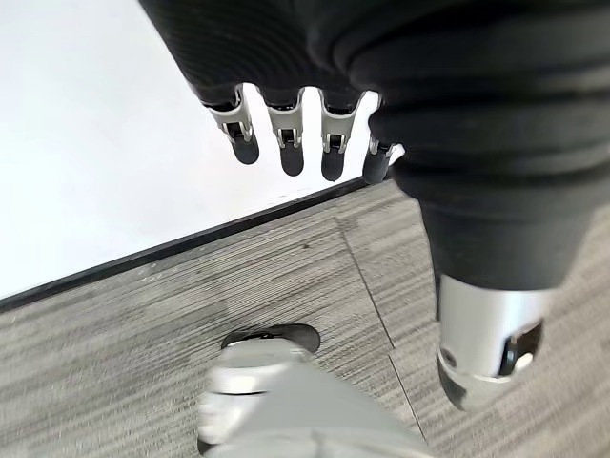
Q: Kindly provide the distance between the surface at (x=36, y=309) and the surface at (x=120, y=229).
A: 21.4 cm
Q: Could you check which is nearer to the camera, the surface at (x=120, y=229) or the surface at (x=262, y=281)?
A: The surface at (x=120, y=229)
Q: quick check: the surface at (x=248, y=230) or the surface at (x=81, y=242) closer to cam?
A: The surface at (x=81, y=242)
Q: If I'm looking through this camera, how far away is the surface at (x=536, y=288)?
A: 6.3 cm
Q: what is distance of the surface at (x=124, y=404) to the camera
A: 51.2 cm
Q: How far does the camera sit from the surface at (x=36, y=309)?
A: 52.2 cm
